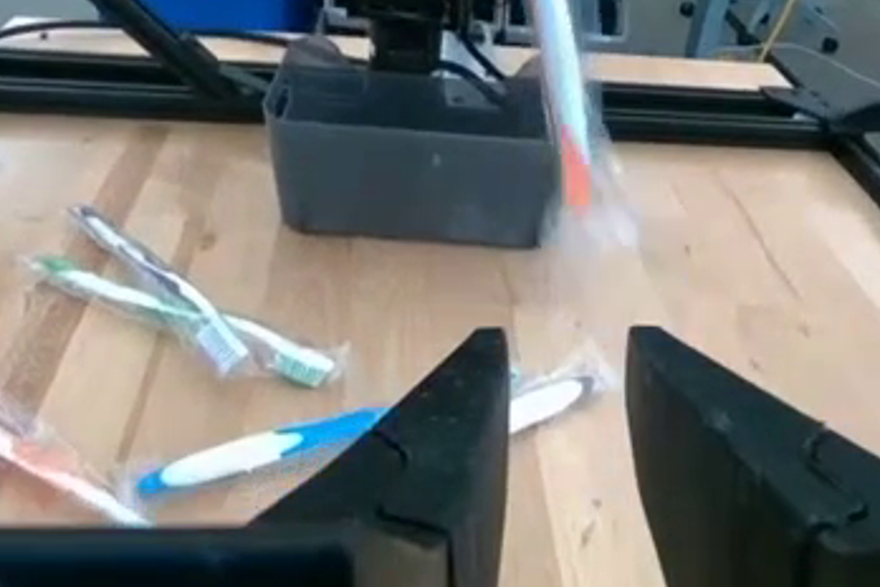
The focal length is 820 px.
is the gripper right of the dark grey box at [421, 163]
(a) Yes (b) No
(a)
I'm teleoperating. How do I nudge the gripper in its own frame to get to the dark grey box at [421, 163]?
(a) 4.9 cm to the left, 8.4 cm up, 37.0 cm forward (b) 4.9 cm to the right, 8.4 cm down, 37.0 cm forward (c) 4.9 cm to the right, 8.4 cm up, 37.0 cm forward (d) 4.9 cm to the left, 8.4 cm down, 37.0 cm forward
(d)
